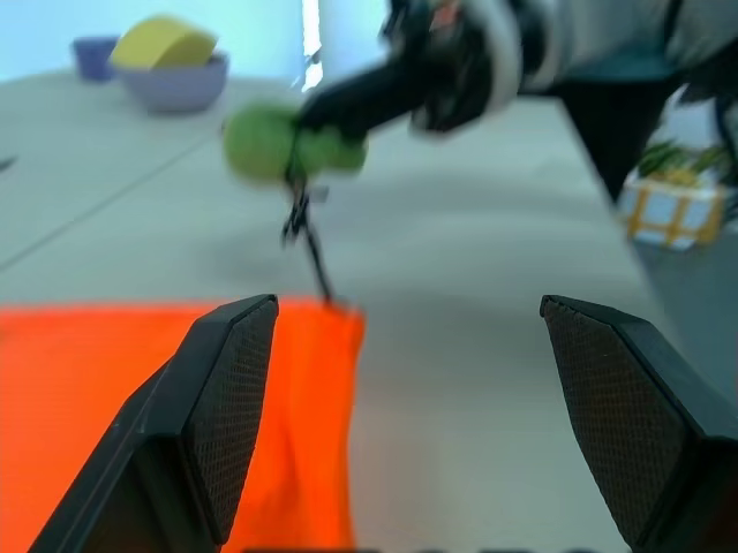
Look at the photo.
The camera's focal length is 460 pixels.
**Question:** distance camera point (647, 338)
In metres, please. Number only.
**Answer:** 0.073

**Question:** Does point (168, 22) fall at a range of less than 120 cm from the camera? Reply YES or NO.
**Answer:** YES

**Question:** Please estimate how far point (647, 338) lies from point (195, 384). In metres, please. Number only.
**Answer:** 0.071

